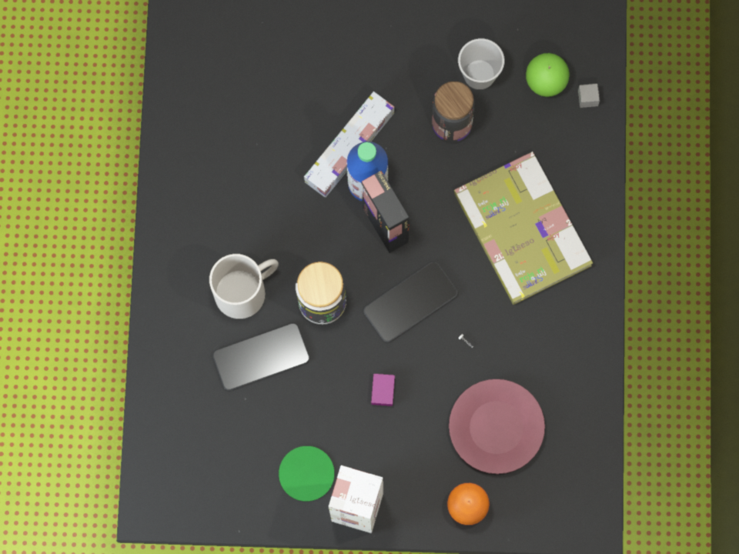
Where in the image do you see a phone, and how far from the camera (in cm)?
[261, 356], 383.8 cm

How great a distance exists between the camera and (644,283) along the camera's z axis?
4.696 meters

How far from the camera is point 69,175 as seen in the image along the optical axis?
4.762 metres

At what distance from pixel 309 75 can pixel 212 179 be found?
256 mm

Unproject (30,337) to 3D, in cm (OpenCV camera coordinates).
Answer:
(-71.1, 12.7, 468.1)

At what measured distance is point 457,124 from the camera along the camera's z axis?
150.34 inches

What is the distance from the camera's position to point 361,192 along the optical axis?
151.78 inches

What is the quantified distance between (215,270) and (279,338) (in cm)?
16.7

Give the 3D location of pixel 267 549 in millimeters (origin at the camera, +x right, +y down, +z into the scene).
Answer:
(-209, 559, 4574)

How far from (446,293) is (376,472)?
1.091 ft

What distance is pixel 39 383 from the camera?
4.658 metres

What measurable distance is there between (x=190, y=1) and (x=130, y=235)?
85.8 cm

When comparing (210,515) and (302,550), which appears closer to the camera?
(210,515)

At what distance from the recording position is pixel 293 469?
3.797m

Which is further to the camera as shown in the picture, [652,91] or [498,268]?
[652,91]

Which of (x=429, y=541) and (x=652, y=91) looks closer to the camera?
(x=429, y=541)

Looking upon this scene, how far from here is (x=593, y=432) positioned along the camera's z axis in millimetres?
3811

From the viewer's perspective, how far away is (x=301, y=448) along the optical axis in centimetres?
380.5
